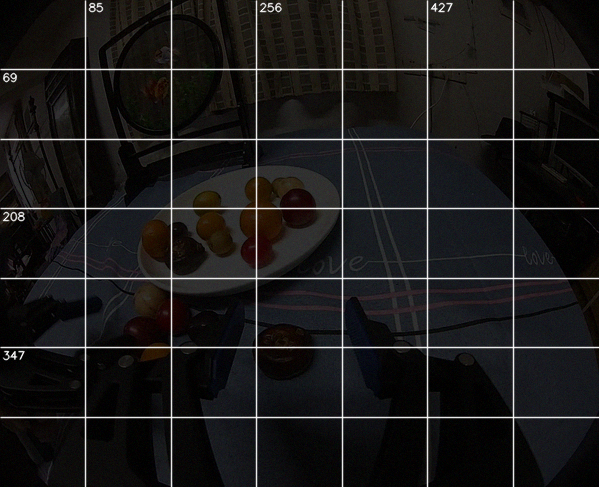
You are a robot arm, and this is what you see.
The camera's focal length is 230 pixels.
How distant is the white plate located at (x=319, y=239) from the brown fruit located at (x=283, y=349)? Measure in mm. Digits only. 98
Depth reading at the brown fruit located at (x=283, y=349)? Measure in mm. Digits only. 140
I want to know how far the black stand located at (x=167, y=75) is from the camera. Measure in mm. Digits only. 339
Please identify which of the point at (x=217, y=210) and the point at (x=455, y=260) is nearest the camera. point at (x=455, y=260)
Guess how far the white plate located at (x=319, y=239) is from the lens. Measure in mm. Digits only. 199
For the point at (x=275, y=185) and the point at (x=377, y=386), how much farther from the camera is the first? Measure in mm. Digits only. 249
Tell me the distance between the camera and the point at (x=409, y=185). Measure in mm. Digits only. 289
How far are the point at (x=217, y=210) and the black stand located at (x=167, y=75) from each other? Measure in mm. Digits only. 364
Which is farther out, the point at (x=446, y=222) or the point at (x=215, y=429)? point at (x=446, y=222)
